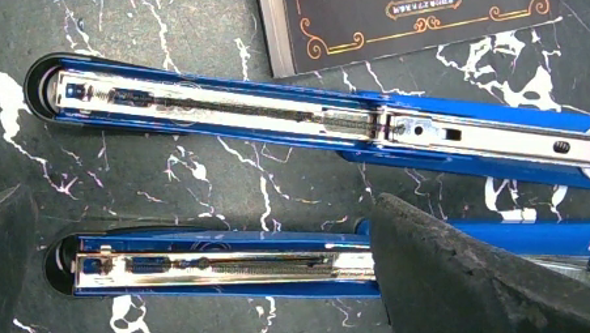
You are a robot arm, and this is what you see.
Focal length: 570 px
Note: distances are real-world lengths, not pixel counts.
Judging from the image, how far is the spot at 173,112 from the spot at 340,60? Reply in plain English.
Somewhere around 0.075 m.
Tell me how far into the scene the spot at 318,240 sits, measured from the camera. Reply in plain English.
Its depth is about 0.242 m.
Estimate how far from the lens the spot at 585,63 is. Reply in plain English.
0.305 m, roughly.
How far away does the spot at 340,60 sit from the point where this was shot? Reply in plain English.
The spot at 340,60 sits about 0.241 m away.
